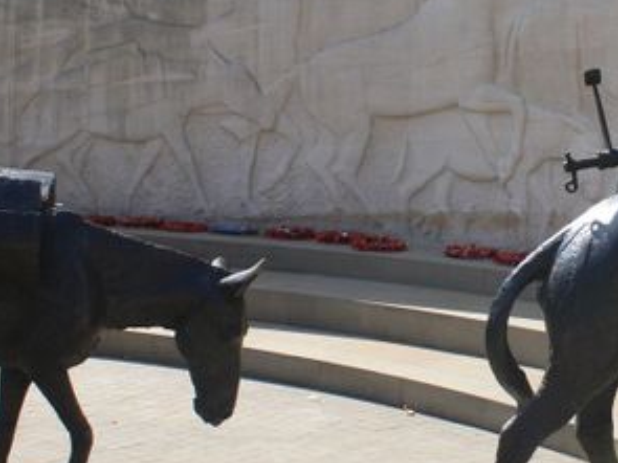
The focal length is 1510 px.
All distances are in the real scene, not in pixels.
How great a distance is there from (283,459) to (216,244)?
6.16 metres

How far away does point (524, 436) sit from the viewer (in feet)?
20.3

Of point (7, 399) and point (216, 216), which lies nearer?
point (7, 399)

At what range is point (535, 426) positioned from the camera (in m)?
6.16

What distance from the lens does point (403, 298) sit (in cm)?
1251

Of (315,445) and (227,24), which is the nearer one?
(315,445)

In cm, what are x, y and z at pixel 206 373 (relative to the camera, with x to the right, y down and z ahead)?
(-46, 65, 710)

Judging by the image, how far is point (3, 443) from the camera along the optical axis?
749 centimetres

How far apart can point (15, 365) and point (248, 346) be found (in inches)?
185

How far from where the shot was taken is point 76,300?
23.0 feet

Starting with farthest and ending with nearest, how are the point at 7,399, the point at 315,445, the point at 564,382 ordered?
the point at 315,445
the point at 7,399
the point at 564,382

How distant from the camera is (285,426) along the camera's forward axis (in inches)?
392

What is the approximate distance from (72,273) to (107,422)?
133 inches

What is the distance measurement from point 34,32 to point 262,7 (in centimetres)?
322

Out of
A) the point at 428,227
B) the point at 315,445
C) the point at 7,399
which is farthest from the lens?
the point at 428,227

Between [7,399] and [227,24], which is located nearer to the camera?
[7,399]

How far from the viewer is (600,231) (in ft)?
20.1

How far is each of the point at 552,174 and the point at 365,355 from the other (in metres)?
2.51

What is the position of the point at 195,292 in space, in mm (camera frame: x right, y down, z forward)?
(-510, 275, 7118)

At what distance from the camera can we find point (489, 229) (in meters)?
13.5

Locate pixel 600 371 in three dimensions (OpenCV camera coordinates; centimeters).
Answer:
(117, 57, 607)

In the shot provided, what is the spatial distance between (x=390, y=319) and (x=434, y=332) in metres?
0.51

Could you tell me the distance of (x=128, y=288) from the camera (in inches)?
281
